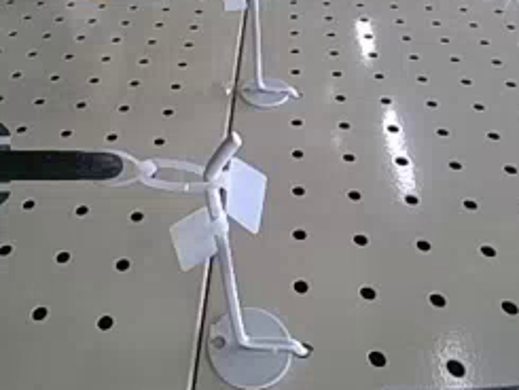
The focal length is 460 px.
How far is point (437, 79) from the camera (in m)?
0.320
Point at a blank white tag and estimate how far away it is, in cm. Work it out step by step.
Pixel: (193, 229)
Opposite edges: (173, 245), (212, 234)
Size in the image = √((212 - 173)² + (245 - 234)²) = 41 px
True size ≈ 1.2 cm
Distance = focal length × true size / size in the image = 460 × 1.2 / 41 = 13.5 cm
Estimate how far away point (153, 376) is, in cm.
17.7
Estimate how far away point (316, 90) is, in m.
0.314
